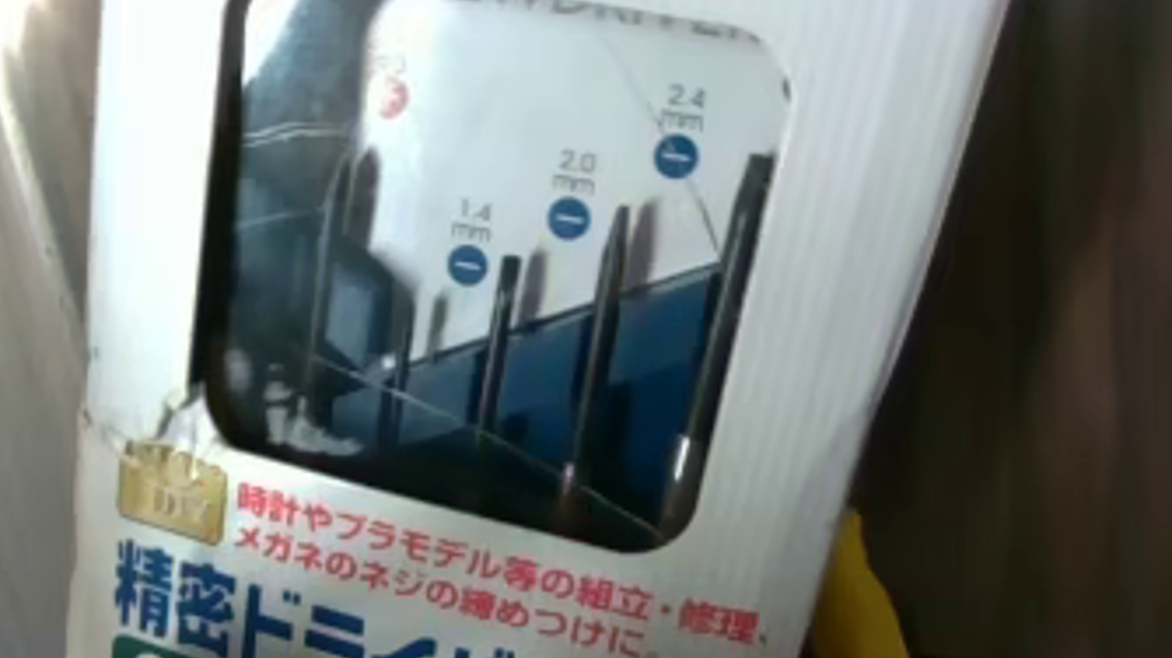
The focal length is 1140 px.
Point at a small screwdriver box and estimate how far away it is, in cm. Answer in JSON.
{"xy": [544, 43], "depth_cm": 9.3}
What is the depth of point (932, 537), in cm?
14.9
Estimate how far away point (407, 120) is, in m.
0.097
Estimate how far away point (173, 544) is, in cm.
11.1
